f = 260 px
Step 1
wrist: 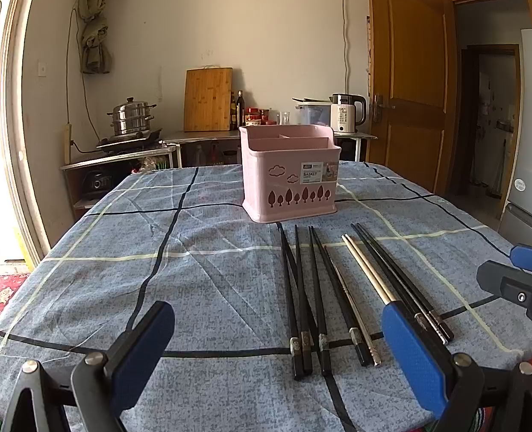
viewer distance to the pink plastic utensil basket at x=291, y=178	0.39 metres.
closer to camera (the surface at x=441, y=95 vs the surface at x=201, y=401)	The surface at x=201, y=401.
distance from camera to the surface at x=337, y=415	0.13 metres.
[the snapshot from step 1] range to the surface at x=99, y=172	1.33 metres.
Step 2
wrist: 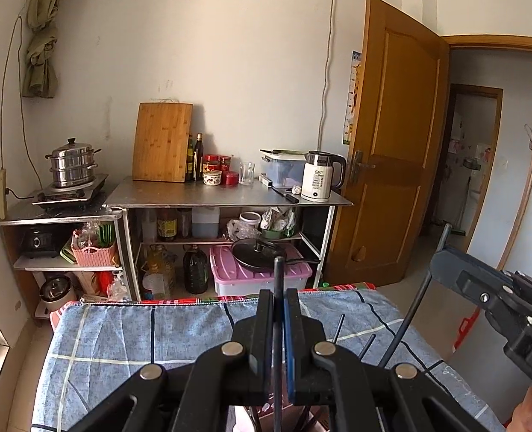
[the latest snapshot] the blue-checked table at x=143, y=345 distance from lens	0.40 metres.
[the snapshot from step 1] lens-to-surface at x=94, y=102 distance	1.44 metres.
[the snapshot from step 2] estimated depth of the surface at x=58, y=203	0.89 metres.
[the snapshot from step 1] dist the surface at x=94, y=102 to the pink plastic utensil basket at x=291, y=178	1.79 metres.
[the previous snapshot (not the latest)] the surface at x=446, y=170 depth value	1.66 metres.
